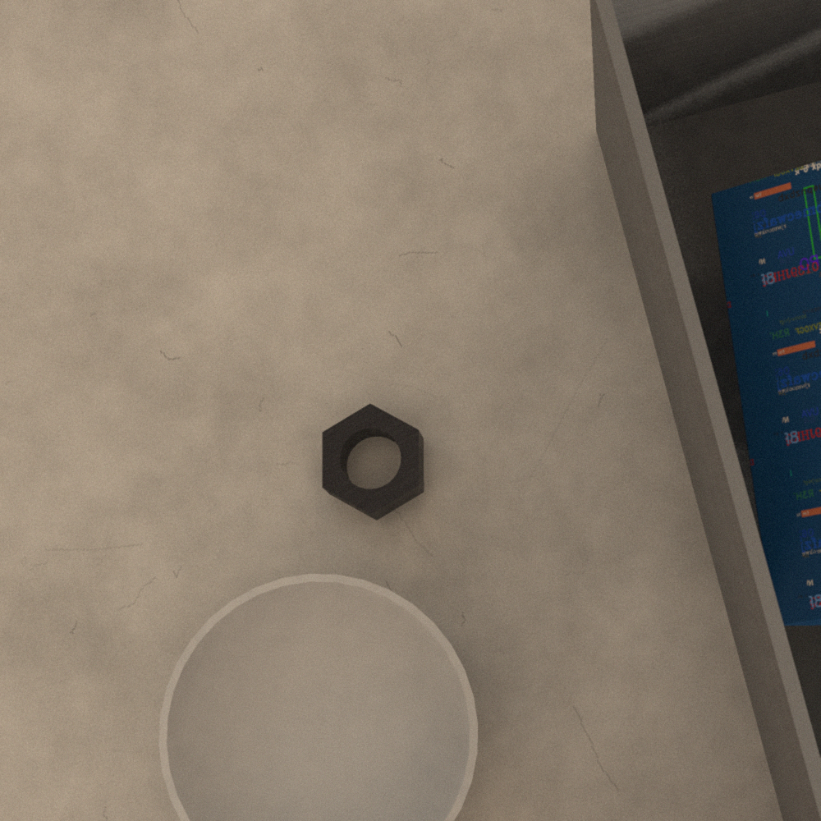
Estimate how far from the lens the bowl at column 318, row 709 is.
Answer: 82.2 cm
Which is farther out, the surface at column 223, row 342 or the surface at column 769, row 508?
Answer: the surface at column 223, row 342
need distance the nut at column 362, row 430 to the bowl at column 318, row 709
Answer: 11.2 cm
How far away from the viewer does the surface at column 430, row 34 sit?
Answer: 87.1 cm
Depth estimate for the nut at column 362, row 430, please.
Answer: 82.5 cm
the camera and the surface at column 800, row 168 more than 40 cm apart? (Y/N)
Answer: Y
